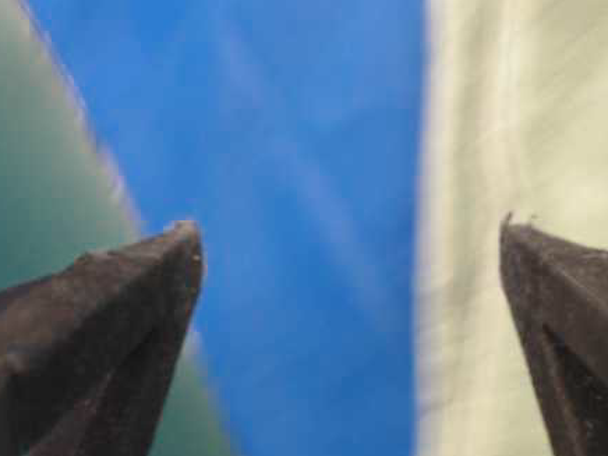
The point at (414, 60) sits 31.8 centimeters from the camera.
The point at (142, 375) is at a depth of 13.9 centimeters.
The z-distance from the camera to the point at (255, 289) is 37.5 centimeters.
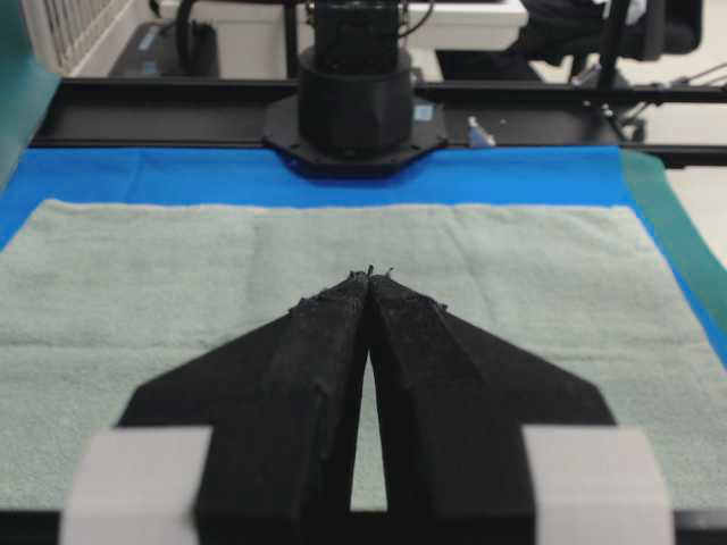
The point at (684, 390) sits 9.4 centimeters from the camera.
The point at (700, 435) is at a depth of 8.9 centimeters.
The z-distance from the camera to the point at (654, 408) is 9.9 centimeters.
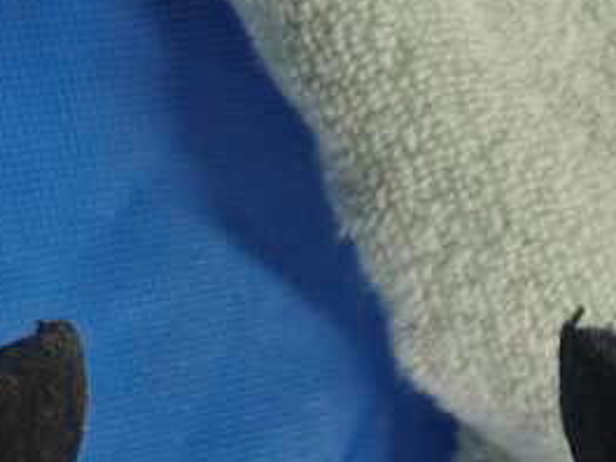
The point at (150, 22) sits 22.1 centimeters from the camera.
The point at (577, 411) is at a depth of 15.8 centimeters.
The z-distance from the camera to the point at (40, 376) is 14.2 centimeters.
